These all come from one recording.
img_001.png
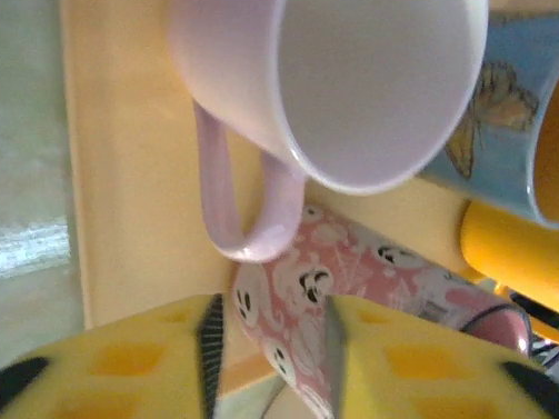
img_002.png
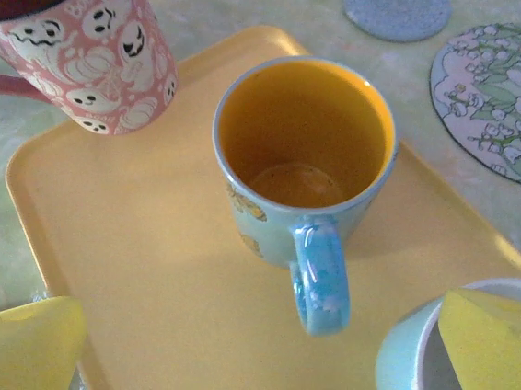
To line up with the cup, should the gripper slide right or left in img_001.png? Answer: Right
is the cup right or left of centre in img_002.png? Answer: Left
